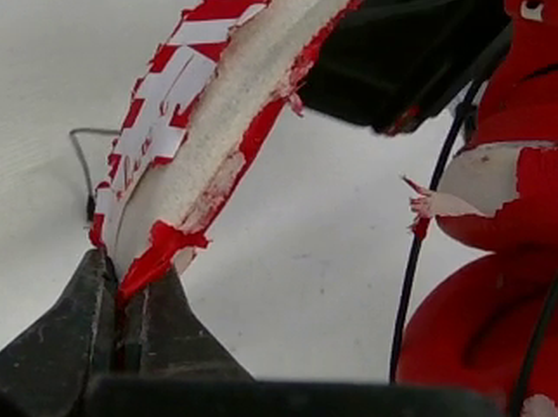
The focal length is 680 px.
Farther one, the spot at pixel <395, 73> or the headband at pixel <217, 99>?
the spot at pixel <395, 73>

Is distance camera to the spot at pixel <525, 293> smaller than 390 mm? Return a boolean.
true

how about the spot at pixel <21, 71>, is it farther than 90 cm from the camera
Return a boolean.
false

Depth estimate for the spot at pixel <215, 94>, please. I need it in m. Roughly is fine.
0.11 m

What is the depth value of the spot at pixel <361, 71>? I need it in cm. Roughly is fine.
31 cm

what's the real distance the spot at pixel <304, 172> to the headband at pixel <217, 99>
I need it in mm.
513 mm

